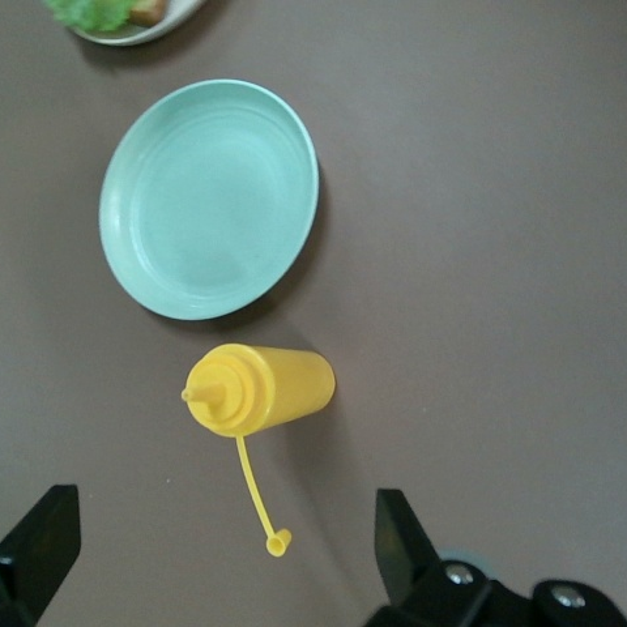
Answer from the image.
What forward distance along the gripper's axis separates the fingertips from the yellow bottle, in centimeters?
7.9 centimeters
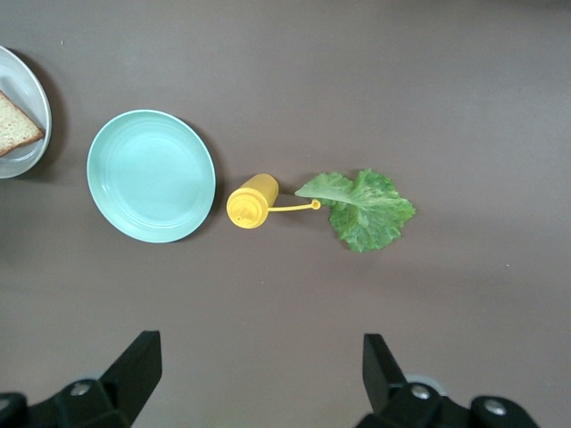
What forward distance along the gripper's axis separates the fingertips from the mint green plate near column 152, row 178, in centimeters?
38.1 centimeters
